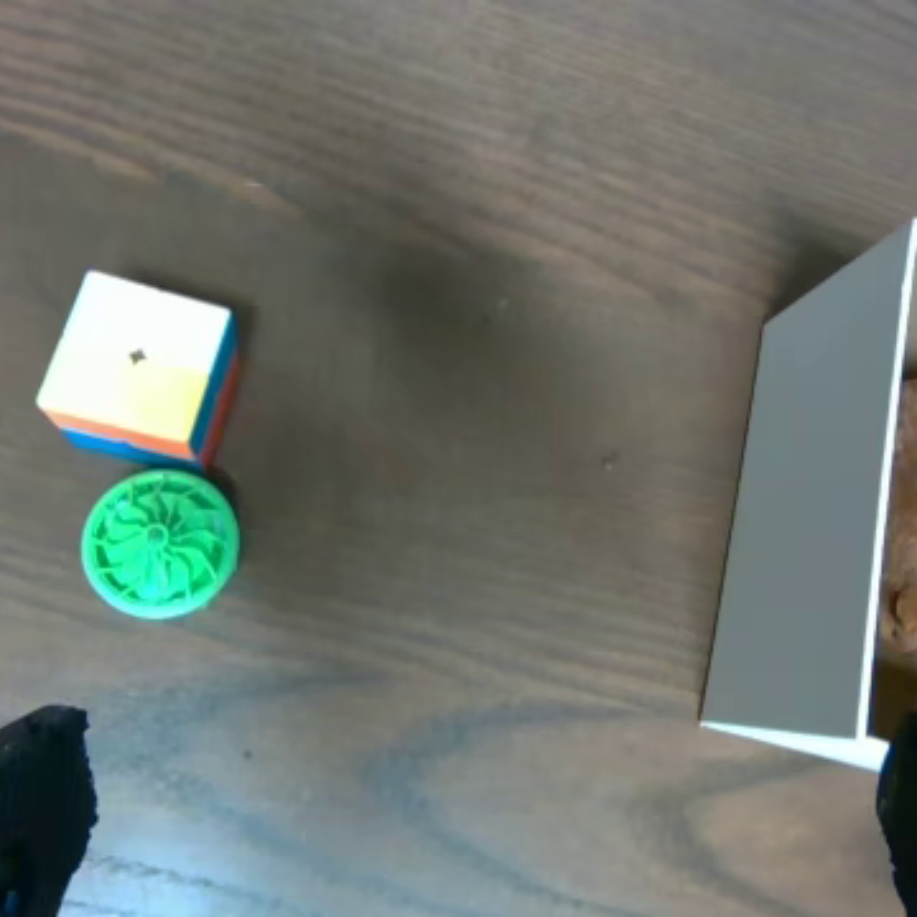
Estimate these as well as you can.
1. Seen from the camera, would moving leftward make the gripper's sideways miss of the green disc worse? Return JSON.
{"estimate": "no"}
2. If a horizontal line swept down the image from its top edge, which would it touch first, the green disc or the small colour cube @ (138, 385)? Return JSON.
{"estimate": "the small colour cube"}
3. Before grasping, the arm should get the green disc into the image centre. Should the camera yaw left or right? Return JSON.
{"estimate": "left"}
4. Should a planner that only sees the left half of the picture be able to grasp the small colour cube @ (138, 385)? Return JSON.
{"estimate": "yes"}
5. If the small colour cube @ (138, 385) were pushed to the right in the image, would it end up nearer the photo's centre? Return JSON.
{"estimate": "yes"}
